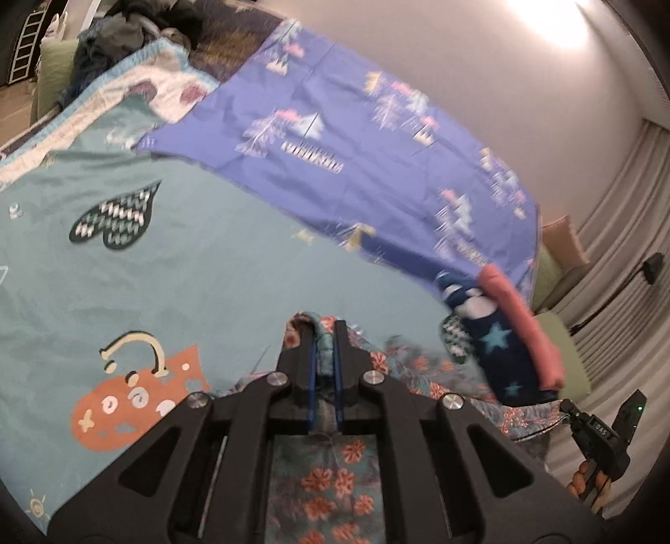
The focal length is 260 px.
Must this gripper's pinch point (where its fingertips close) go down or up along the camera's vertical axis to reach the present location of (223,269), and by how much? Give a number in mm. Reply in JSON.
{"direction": "up", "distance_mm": 29}

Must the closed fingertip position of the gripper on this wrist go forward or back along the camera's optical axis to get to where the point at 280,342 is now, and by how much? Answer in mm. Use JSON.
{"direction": "forward", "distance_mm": 94}

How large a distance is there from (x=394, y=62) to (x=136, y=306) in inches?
46.70

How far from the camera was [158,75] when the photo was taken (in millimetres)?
498

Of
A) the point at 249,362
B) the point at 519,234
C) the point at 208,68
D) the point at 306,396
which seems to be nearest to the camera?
the point at 306,396

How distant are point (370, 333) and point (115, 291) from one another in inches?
11.39

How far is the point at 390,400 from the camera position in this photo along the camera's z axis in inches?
2.64

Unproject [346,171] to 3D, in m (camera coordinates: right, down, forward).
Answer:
(0.058, -0.244, 0.644)

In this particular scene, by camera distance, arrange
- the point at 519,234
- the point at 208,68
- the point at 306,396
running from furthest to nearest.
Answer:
the point at 519,234 → the point at 208,68 → the point at 306,396

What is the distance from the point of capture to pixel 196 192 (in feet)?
1.146

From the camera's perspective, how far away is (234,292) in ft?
0.831

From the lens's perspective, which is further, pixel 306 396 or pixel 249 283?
pixel 249 283

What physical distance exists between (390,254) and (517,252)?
0.778 metres

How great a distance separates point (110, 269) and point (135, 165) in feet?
0.836

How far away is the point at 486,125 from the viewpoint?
890 millimetres

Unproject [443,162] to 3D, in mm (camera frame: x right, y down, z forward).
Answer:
(438, -375, 822)

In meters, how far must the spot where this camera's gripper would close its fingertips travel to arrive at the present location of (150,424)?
0.154

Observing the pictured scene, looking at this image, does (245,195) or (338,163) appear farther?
(338,163)

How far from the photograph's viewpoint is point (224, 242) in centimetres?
30.3

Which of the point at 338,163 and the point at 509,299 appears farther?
the point at 338,163

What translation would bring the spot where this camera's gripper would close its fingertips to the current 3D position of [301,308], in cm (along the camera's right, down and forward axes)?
(-2.3, 1.0, 13.3)

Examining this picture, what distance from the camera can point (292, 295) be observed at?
0.898 ft

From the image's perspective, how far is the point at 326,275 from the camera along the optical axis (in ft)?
1.048

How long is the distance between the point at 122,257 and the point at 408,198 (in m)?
0.681

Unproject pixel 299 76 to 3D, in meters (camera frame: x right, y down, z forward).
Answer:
(-0.087, -0.661, 0.729)

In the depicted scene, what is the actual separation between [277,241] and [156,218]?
173mm

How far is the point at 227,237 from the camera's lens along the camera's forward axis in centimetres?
31.1
